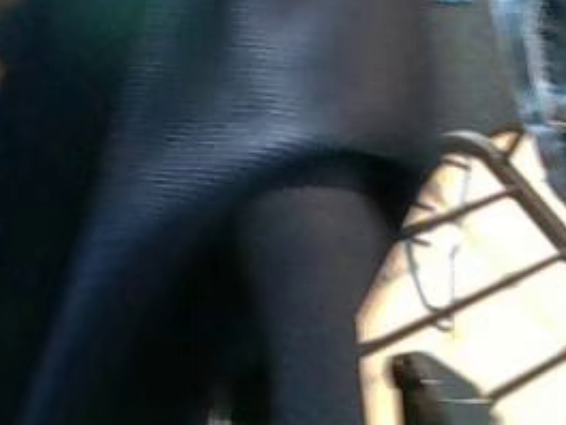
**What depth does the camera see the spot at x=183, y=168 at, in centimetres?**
9.5 cm

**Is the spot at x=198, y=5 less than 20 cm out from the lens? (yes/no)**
Yes

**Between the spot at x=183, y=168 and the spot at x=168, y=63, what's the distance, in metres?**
0.020 m

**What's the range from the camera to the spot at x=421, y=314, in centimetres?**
103.8 cm

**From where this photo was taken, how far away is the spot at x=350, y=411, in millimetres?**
76 mm

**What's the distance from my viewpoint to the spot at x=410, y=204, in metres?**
0.099 m

